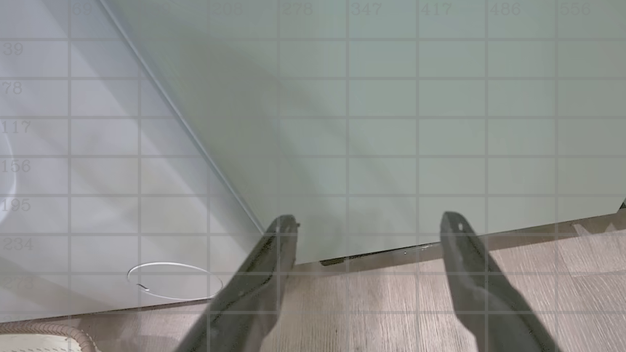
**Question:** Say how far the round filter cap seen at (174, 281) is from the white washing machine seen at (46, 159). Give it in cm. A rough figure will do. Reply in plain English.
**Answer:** The distance of the round filter cap seen at (174, 281) from the white washing machine seen at (46, 159) is about 23 centimetres.

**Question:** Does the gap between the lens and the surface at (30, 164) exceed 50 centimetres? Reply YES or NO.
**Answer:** NO

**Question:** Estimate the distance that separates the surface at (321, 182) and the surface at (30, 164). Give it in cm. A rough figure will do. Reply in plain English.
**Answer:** The real-world distance between the surface at (321, 182) and the surface at (30, 164) is approximately 24 centimetres.

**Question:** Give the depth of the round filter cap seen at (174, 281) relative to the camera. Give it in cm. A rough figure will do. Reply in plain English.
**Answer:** The round filter cap seen at (174, 281) sits 49 centimetres from the camera.

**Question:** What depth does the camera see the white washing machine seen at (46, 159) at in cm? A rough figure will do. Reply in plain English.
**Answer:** Seen from the camera, the white washing machine seen at (46, 159) lies at a depth of 31 centimetres.

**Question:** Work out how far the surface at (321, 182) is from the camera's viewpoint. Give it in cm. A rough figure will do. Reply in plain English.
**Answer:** The distance between the lens and the surface at (321, 182) is 34 centimetres.

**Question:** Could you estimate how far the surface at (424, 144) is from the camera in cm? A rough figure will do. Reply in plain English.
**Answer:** In camera coordinates, the surface at (424, 144) has a depth of 30 centimetres.

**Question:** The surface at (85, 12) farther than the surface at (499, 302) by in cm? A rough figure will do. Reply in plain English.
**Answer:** The distance from the camera to the surface at (85, 12) exceeds that to the surface at (499, 302) by 15 centimetres.

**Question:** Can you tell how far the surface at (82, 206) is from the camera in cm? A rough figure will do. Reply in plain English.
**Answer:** In this image, the depth of the surface at (82, 206) is roughly 36 centimetres.

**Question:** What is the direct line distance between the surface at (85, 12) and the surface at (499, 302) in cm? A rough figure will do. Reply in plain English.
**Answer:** The direct distance between the surface at (85, 12) and the surface at (499, 302) works out to 26 centimetres.

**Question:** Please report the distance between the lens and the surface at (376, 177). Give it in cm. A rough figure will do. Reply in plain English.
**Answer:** The camera's distance to the surface at (376, 177) comes out to 33 centimetres.

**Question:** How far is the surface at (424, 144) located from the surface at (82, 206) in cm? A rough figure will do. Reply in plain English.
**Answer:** From the surface at (424, 144) to the surface at (82, 206) it is 32 centimetres.

